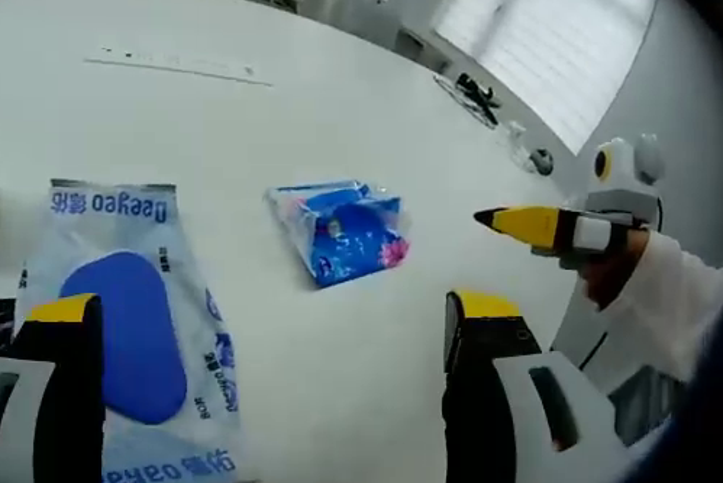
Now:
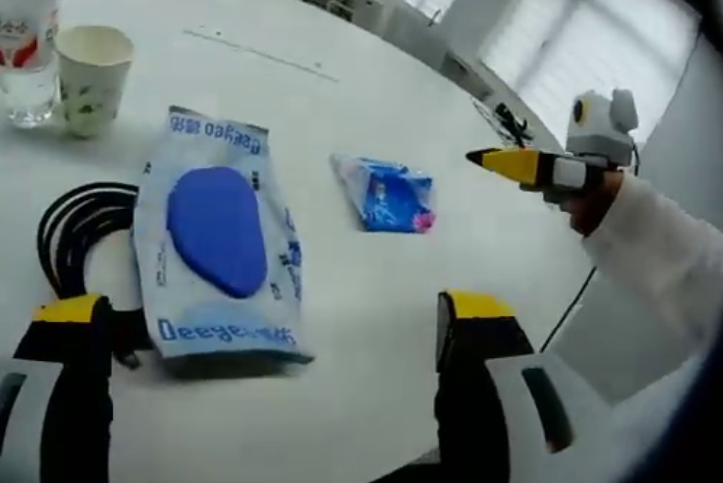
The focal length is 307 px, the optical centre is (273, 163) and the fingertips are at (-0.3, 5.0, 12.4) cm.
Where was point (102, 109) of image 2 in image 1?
out of view
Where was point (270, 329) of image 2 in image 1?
[200, 456]
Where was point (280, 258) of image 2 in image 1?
[205, 360]
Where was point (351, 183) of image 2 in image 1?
[293, 229]
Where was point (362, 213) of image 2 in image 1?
[311, 268]
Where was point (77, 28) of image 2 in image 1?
out of view
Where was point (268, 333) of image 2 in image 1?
[198, 462]
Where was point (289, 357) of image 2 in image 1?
out of view
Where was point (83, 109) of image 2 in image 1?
out of view
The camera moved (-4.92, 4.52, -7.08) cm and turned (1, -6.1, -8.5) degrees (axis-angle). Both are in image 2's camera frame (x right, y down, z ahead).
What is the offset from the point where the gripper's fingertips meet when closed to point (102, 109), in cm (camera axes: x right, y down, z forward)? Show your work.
Match in image 1: out of view, so can't triangulate
Depth ~ 21.9 cm
Right of the camera ~ -13.9 cm
Down from the camera ~ -4.4 cm
Offset = (right, down, depth) - fingertips = (-13.9, -4.4, 21.9) - (-0.3, 5.0, 12.4) = (-13.6, -9.4, 9.5) cm
Between the fingers? no
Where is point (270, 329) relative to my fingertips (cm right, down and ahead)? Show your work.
Match in image 1: (200, 456)
Lens distortion: too large to triangulate
Depth ~ 17.4 cm
Right of the camera ~ -0.2 cm
Down from the camera ~ 10.5 cm
Offset = (right, down, depth) - fingertips = (-0.2, 10.5, 17.4) - (-0.3, 5.0, 12.4) = (0.1, 5.5, 5.0) cm
Between the fingers? no
